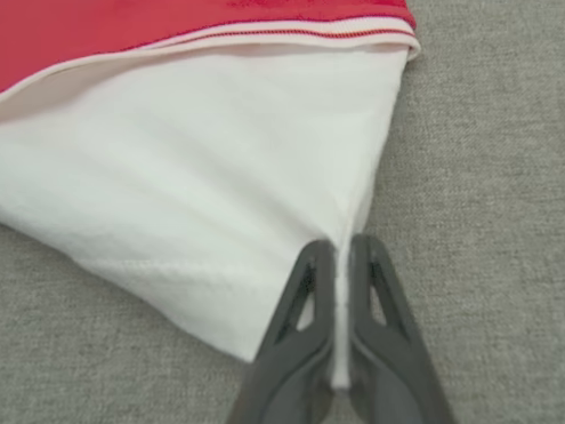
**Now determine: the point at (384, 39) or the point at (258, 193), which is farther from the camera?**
point at (384, 39)

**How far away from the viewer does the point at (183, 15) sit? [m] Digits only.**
0.192

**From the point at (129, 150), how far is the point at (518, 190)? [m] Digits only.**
0.104

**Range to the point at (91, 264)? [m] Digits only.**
0.144

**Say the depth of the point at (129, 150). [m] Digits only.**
0.157

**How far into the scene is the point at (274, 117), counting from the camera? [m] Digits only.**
0.156

